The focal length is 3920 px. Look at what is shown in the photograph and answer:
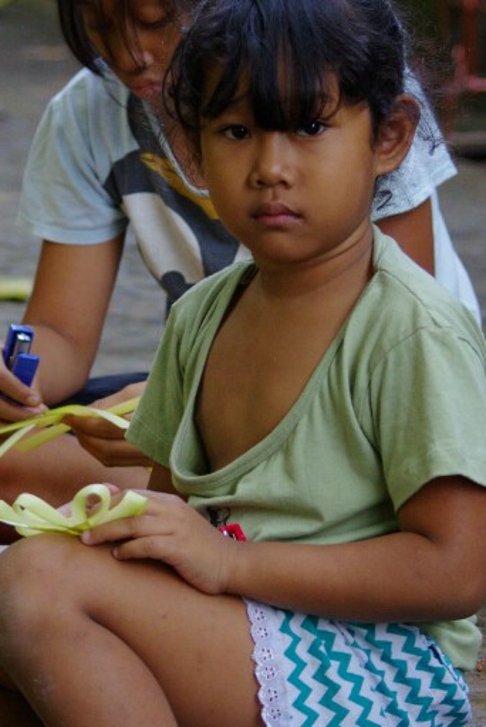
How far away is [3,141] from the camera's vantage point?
39.6ft

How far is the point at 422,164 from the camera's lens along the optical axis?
4862mm

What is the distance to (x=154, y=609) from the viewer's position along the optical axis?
11.9 feet

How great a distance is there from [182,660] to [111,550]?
0.41 feet

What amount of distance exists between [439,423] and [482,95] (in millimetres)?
10145

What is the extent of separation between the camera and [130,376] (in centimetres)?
560

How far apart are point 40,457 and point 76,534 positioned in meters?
1.73

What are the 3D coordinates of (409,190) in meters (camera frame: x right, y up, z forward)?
(0.20, 0.21, 4.80)

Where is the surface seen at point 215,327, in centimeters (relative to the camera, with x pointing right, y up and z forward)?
(-3, 4, 409)

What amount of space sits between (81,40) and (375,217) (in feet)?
1.46

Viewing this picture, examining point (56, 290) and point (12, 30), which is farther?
point (12, 30)

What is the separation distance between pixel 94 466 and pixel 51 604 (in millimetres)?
1762

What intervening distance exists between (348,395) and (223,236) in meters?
1.62

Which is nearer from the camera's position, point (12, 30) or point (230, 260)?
point (230, 260)

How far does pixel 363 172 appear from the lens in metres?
3.72

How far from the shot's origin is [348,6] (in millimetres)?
3718

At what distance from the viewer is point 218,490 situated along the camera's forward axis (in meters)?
3.87

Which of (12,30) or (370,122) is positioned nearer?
(370,122)

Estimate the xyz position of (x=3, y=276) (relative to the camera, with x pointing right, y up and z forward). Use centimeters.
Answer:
(-51, 19, 841)

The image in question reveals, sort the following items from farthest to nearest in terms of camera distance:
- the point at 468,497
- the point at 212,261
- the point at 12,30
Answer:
1. the point at 12,30
2. the point at 212,261
3. the point at 468,497

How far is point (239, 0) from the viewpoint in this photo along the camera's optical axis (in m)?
3.71

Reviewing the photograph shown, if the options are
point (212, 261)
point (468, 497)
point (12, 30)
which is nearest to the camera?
point (468, 497)

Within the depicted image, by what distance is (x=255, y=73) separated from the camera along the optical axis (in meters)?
3.60
